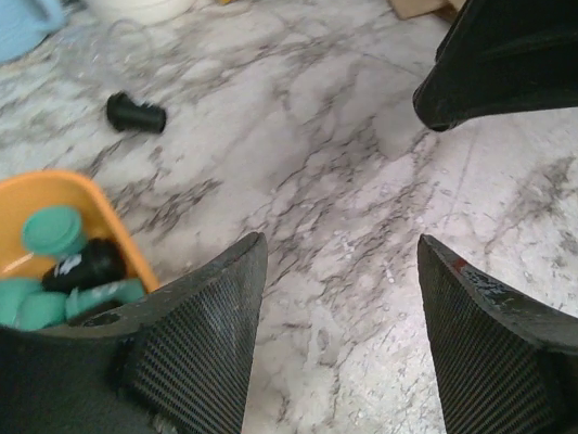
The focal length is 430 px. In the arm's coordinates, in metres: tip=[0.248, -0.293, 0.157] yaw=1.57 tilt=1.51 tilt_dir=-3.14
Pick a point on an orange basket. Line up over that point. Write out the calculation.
Orange basket: at (28, 192)
Where the gripper would land: (332, 359)
Gap right in the image ≈ -0.202 m
Gap up in the image ≈ 0.088 m
Image right, in the arm's axes = (cos(yaw), sin(yaw)) = (cos(1.57), sin(1.57)) = (0.001, 1.000)
Image up, in the arm's axes = (-sin(yaw), cos(yaw)) = (-1.000, 0.001)
Move = gap right * image right + gap up * image up = -0.202 * (0.001, 1.000) + 0.088 * (-1.000, 0.001) = (-0.088, -0.202) m
Target = tip + move = (0.248, -0.293) + (-0.088, -0.202) = (0.160, -0.495) m
Distance to move = sqrt((-0.088)^2 + (-0.202)^2) = 0.220 m
Already lined up (within 0.02 m)? 0.220 >= 0.02, so no
